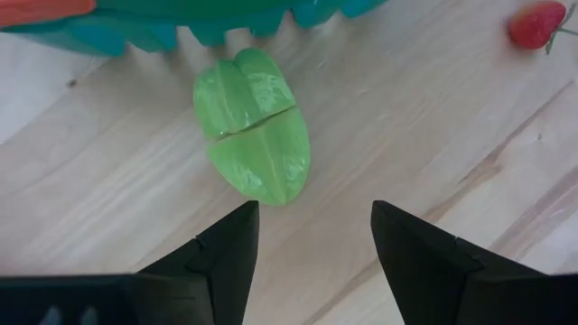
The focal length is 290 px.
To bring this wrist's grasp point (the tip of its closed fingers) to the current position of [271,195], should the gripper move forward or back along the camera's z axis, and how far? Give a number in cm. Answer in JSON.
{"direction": "forward", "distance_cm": 3.1}

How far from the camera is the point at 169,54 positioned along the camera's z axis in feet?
0.53

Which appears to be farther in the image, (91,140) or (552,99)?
(552,99)

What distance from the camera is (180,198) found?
0.540 feet

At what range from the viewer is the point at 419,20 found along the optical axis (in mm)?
176

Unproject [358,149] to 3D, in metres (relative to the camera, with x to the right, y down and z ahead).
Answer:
(0.041, -0.010, 0.175)

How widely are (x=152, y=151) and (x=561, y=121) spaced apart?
0.844 feet

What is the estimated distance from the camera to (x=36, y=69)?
0.15 metres

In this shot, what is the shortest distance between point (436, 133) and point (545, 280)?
0.505 ft

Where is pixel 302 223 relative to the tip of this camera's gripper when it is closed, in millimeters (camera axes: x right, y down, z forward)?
(-4, 15, 64)

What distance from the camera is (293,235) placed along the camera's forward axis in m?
0.17

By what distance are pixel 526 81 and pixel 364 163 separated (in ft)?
0.40

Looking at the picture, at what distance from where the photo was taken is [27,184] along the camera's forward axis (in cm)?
15.5

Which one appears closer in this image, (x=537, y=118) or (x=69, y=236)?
(x=69, y=236)

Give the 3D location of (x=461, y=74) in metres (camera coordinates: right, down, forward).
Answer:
(0.106, -0.057, 0.181)

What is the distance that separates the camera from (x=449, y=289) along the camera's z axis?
6.2cm

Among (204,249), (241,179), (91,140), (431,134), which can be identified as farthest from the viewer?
(431,134)

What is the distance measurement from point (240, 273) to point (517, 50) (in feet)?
0.71

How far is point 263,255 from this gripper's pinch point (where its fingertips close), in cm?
7.6

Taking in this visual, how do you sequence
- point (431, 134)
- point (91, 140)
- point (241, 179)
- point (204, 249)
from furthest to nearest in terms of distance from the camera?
point (431, 134)
point (91, 140)
point (241, 179)
point (204, 249)

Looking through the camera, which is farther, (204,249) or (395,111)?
(395,111)

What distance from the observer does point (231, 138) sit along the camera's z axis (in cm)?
13.1

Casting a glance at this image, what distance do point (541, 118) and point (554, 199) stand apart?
54 mm

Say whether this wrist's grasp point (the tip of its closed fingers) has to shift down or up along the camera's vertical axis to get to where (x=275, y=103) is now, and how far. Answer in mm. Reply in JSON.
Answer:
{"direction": "up", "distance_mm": 47}

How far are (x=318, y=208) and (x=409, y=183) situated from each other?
0.06 metres

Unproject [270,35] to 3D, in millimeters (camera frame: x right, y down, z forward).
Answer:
(-12, -74, 166)

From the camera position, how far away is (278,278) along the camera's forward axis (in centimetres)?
17.3
